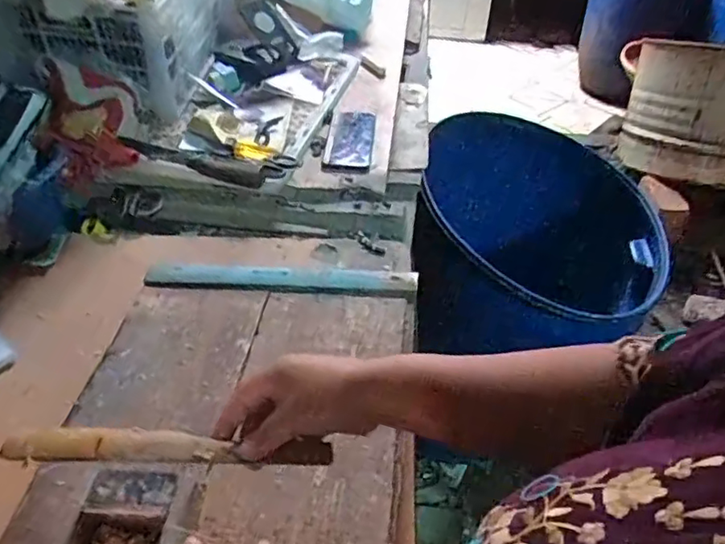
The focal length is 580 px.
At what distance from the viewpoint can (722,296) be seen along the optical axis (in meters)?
1.783

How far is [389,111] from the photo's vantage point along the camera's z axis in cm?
106.8

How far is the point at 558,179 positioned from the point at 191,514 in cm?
104.5

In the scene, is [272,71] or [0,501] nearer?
[0,501]

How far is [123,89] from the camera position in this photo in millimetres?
964

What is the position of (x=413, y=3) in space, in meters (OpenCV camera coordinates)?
(0.126, -0.650, 1.409)

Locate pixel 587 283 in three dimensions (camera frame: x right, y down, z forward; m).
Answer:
(0.505, 0.026, 1.286)

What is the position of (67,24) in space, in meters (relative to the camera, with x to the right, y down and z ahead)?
(-0.436, -0.366, 0.887)

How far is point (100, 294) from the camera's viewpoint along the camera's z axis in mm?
751

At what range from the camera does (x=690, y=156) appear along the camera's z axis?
5.783ft

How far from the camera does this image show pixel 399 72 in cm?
123.3

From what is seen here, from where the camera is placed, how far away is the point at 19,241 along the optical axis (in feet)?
2.551

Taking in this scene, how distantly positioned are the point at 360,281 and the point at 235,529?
29.6 cm

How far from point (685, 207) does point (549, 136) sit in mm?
887

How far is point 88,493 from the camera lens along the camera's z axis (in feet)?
1.515

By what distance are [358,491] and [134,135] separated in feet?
2.254

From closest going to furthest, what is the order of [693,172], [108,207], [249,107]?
[108,207], [249,107], [693,172]

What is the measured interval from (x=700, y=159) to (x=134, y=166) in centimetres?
165.0

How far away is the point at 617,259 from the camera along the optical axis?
4.103 feet

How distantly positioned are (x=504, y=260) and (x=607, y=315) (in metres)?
0.429

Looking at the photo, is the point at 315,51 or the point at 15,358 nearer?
the point at 15,358

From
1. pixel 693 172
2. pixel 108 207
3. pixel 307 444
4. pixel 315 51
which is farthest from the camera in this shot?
pixel 693 172

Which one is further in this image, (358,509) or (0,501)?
(0,501)
